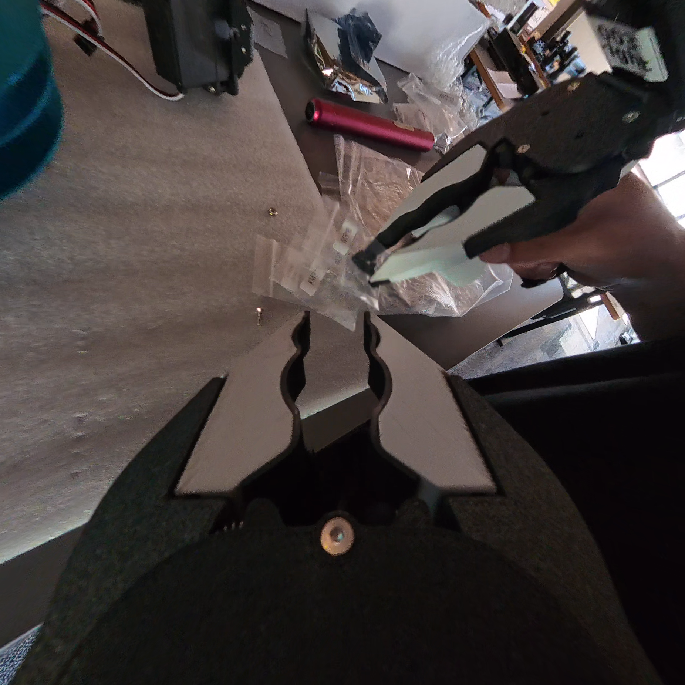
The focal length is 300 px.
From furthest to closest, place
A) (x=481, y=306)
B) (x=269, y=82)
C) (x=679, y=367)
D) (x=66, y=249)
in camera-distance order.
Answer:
(x=481, y=306)
(x=269, y=82)
(x=679, y=367)
(x=66, y=249)

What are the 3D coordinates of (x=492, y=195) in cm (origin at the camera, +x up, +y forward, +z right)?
(8.4, 17.1, 8.6)

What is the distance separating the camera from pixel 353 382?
0.189m

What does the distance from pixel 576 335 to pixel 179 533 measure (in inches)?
165.31

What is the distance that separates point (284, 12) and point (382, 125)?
0.455 feet

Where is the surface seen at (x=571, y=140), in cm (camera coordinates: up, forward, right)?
(10.3, 15.3, 11.7)

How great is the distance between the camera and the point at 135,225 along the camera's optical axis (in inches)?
5.83

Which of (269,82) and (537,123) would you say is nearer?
(537,123)

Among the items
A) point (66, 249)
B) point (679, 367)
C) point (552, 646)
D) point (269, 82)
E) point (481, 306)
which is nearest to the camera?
point (552, 646)

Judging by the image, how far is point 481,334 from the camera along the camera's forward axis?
293 millimetres

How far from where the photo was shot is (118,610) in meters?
0.043

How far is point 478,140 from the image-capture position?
192mm

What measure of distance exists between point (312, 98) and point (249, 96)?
0.052m

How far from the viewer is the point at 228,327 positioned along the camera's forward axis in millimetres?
157

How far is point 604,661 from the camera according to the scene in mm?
39

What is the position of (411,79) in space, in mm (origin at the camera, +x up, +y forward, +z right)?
(310, 354, 82)

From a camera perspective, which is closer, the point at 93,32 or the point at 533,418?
the point at 93,32

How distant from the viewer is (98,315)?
0.128 metres

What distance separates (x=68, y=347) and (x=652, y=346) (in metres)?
0.339

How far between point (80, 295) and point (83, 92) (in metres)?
0.116

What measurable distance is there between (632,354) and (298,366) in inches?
9.49

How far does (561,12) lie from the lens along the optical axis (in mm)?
4242

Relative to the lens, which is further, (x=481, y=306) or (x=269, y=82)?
(x=481, y=306)
